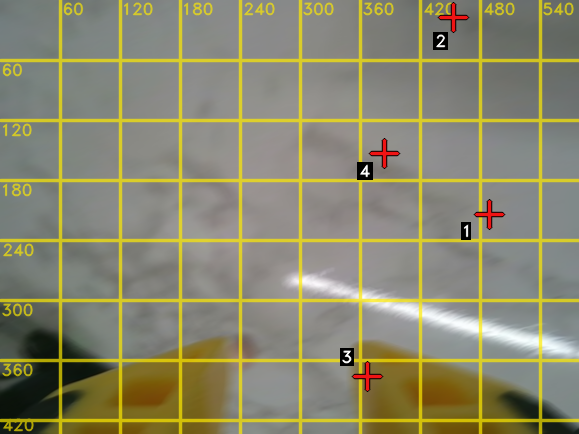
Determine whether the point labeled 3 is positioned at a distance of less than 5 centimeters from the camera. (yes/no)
No
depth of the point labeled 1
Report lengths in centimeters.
About 17.3 centimeters
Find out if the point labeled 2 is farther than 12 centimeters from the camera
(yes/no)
Yes
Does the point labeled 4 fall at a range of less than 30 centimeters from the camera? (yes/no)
Yes
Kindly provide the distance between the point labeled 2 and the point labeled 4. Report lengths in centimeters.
About 6.9 centimeters
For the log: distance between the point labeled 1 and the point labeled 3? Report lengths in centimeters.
About 13.0 centimeters
